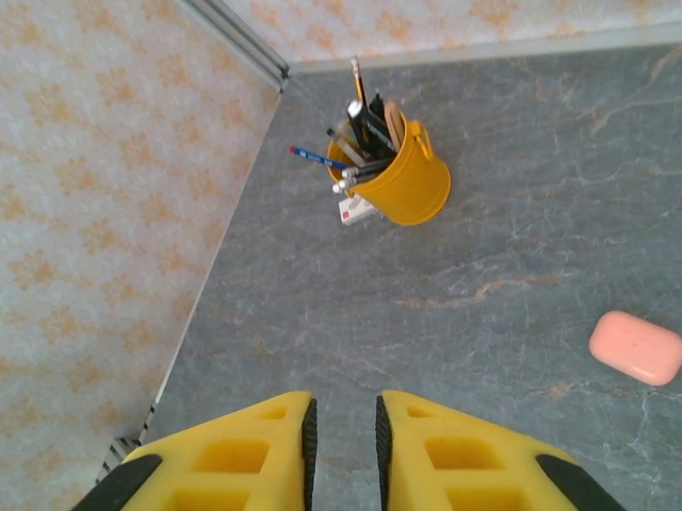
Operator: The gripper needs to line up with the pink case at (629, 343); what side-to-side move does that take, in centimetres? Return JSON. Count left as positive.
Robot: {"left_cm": -22.4}
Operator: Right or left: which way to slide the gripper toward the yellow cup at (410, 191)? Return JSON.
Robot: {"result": "right"}
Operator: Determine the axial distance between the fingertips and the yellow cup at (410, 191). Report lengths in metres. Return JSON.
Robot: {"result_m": 0.353}
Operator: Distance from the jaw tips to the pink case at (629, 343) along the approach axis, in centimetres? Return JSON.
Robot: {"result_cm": 19.3}
